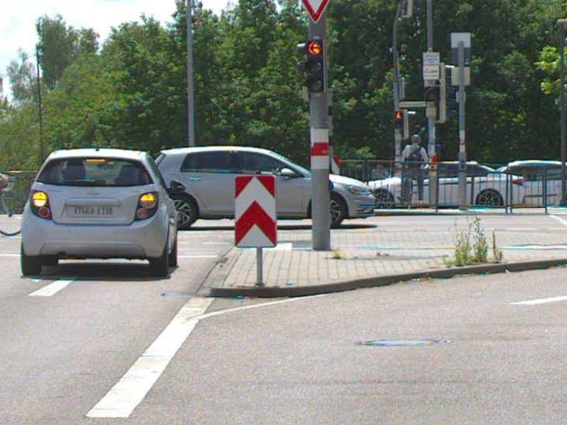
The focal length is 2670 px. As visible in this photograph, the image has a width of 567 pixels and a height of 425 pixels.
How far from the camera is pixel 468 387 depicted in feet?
55.6

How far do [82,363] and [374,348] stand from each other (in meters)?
2.47

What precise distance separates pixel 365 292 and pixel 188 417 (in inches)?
490

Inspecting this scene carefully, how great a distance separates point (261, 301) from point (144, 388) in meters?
8.98

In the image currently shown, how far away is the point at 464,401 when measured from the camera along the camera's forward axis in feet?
52.3

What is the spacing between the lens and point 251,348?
2036cm

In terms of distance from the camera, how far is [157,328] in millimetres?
22516

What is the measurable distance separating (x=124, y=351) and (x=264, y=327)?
9.99ft

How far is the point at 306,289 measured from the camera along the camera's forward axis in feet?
91.3

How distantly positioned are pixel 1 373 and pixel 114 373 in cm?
77

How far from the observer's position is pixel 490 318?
76.9 feet

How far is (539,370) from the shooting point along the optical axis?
1817cm

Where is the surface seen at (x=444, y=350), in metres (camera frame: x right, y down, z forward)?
(1.19, 1.01, 19.72)

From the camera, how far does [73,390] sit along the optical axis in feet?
55.0

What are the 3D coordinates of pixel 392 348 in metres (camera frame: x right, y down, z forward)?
(0.82, 1.02, 20.10)

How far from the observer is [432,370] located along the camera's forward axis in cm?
1819

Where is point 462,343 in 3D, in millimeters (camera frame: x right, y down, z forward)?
(1371, 998, 20461)

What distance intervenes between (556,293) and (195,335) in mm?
6752
